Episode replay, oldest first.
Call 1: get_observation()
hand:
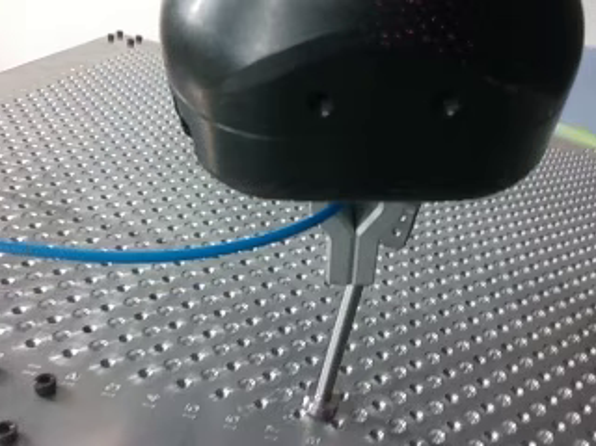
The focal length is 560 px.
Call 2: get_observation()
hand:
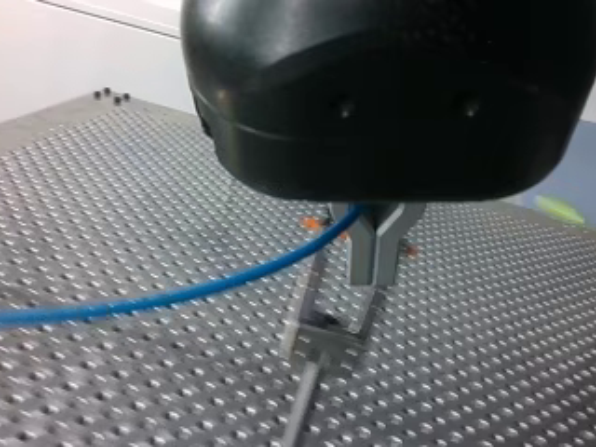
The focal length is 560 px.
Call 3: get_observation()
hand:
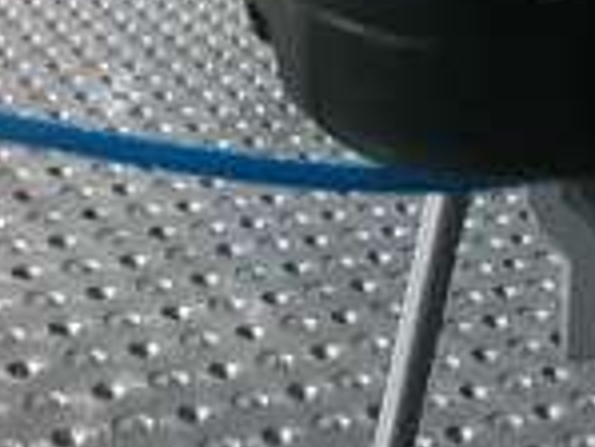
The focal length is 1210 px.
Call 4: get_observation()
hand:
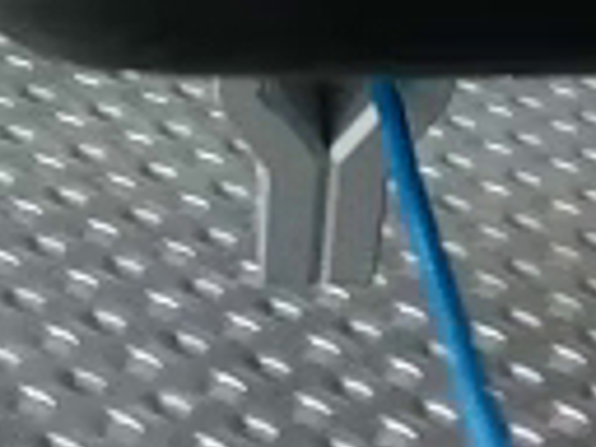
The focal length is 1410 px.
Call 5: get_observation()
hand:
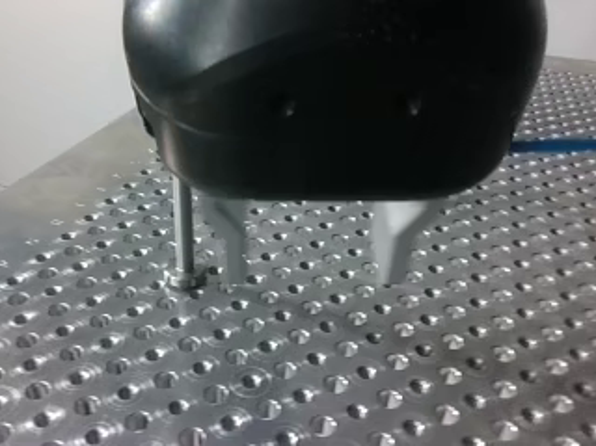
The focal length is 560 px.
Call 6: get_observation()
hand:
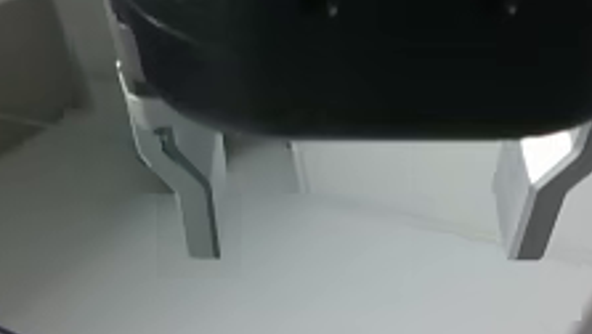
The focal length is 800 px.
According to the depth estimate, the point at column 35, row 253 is 205.0 cm from the camera.
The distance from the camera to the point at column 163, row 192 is 219.2 cm.
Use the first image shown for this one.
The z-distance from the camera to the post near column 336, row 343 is 26.6 cm.
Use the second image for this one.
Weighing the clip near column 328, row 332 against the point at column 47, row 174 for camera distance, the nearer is the clip near column 328, row 332.
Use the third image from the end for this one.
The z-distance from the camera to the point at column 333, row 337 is 34.7 cm.
